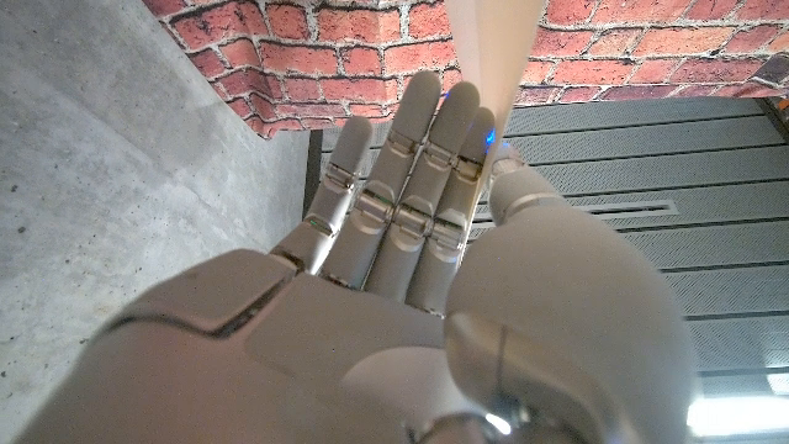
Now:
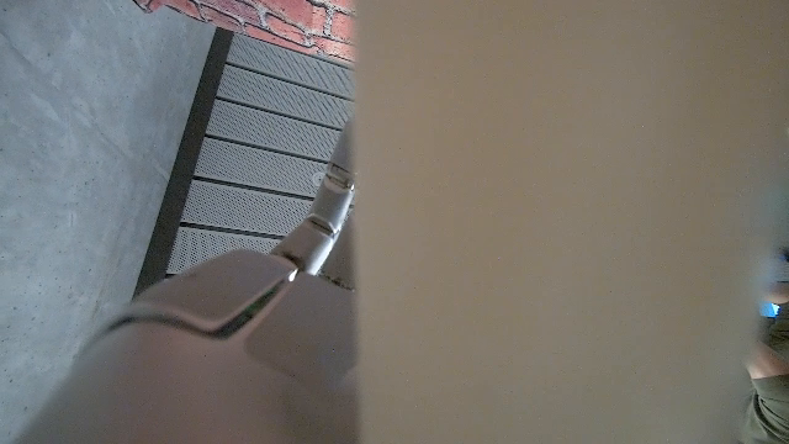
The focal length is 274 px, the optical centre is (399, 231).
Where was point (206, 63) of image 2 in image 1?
[308, 158]
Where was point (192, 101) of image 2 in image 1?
[304, 192]
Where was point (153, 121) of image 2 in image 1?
[281, 217]
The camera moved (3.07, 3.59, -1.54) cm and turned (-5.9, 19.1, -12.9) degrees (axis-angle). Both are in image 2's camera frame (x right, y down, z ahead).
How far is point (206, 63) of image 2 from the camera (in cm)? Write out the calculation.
Match in image 1: (308, 158)
Lens distortion: small, but non-square pixels can throw off triangulation
Estimated depth ≈ 129.3 cm
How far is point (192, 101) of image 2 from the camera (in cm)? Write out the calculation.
Match in image 1: (304, 192)
Lens distortion: small, but non-square pixels can throw off triangulation
Estimated depth ≈ 122.7 cm
